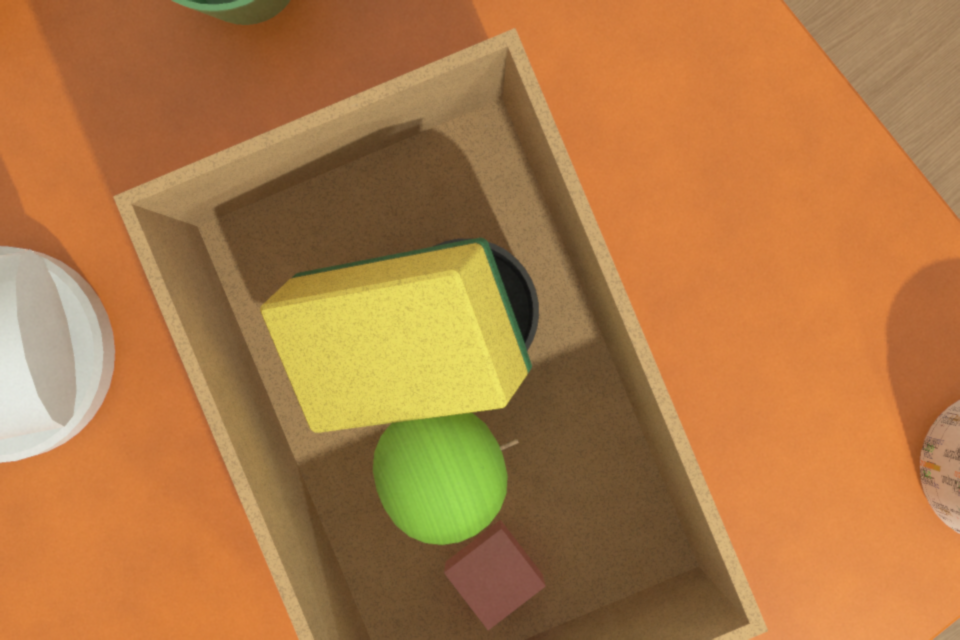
How far back from the lens is the sponge at (x=398, y=337)? A rough figure will do. Answer in a sentence.
The sponge at (x=398, y=337) lies at roughly 0.75 meters from the camera.
how far apart the sponge at (x=398, y=337) and the cube at (x=494, y=575)
A rough figure will do. Answer in a sentence.
The direct distance between the sponge at (x=398, y=337) and the cube at (x=494, y=575) works out to 0.17 meters.
Estimate depth: the cube at (x=494, y=575). A rough figure will do. Answer in a sentence.
The image puts the cube at (x=494, y=575) at a depth of 0.84 meters.
Roughly how far is the surface at (x=16, y=462) from the surface at (x=115, y=375) in the actual scene? A rough figure will do. Answer in a sentence.
The surface at (x=16, y=462) and the surface at (x=115, y=375) are 0.07 meters apart.
Need depth of the surface at (x=62, y=429) from the camera. A rough figure will do. Answer in a sentence.
In camera coordinates, the surface at (x=62, y=429) has a depth of 0.85 meters.
What depth does the camera see the surface at (x=16, y=462) at? A rough figure will do. Answer in a sentence.
From where the picture was taken, the surface at (x=16, y=462) is about 0.88 meters away.
How far into the scene is the surface at (x=69, y=400), counting from the camera? A rough figure will do. Answer in a sentence.
The surface at (x=69, y=400) is at a depth of 0.80 meters.
I'd like the distance from the camera to the surface at (x=514, y=135). A rough figure will do. Answer in a sentence.
In camera coordinates, the surface at (x=514, y=135) has a depth of 0.88 meters.
